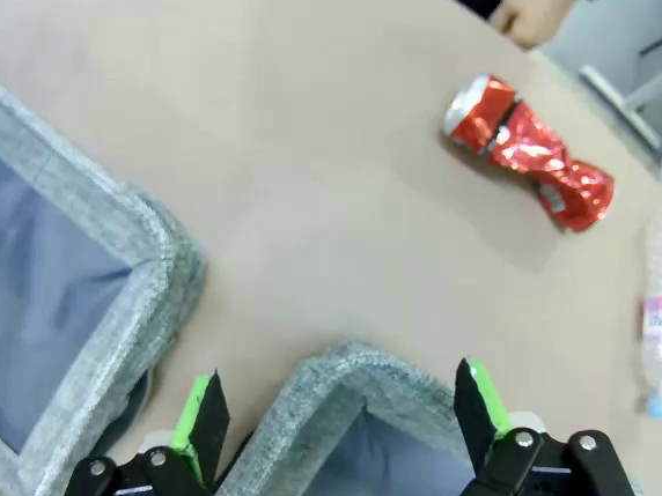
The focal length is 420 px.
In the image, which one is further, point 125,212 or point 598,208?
point 598,208

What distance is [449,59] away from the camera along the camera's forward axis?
0.981 feet

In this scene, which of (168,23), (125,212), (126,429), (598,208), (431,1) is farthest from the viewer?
(431,1)

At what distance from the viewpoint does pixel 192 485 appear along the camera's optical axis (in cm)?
8.0

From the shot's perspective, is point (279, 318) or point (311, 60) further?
point (311, 60)

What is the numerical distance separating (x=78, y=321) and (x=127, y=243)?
5.9cm

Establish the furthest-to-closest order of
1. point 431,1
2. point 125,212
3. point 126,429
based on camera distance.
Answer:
point 431,1, point 126,429, point 125,212

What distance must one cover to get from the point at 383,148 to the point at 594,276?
0.191 m

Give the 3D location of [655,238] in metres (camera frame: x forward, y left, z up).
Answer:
(0.289, -0.279, 0.011)

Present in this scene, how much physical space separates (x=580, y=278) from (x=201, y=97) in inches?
11.92

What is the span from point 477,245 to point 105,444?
0.898ft

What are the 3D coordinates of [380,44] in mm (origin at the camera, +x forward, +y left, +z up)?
(292, -37, 153)

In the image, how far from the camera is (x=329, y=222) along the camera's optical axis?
0.860ft

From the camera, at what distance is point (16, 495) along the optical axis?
185 mm

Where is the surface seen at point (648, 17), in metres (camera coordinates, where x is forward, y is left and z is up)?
(1.275, -1.399, 1.036)

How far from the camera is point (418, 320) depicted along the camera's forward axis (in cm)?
25.9

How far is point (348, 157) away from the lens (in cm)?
27.2

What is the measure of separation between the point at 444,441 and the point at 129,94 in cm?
31.0

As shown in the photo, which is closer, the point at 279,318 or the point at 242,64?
the point at 279,318

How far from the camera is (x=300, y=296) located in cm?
25.1

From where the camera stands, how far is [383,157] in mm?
275

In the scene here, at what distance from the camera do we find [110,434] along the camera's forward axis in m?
0.218

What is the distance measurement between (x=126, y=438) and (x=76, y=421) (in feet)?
0.266
